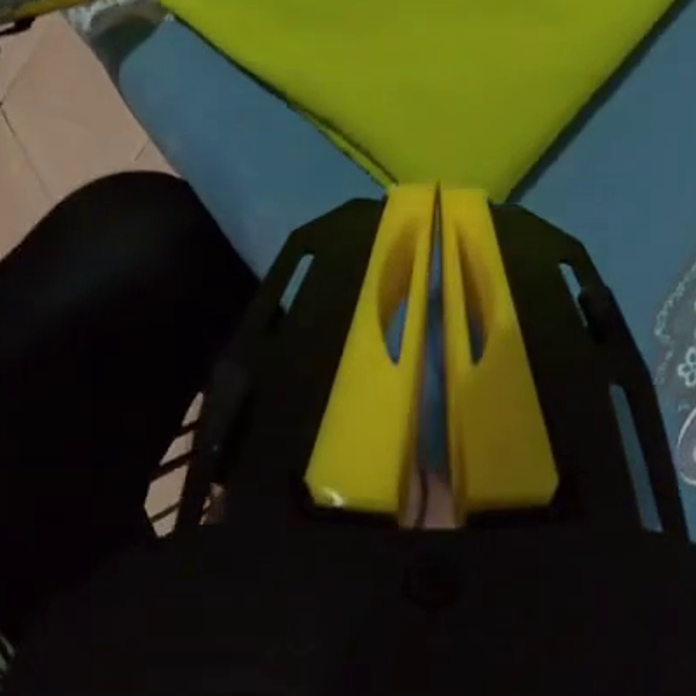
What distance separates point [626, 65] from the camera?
Point [626, 65] sits about 10.3 inches away.
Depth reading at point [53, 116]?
Somewhere near 52.4 inches.
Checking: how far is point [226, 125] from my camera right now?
The camera is 14.3 inches from point [226, 125].
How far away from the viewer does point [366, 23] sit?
11.6 inches or so.
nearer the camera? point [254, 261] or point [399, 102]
Point [399, 102] is nearer the lens.
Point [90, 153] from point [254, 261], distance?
That's roughly 48.8 inches.
